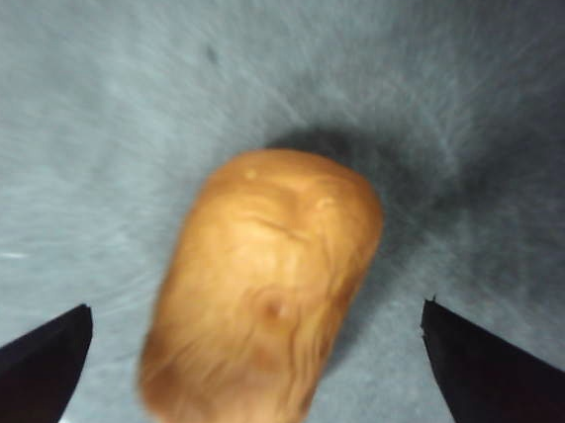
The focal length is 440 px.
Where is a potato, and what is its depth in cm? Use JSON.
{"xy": [280, 237], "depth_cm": 9.6}
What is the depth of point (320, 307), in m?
0.10
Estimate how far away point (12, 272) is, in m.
0.16
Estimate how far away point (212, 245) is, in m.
0.10
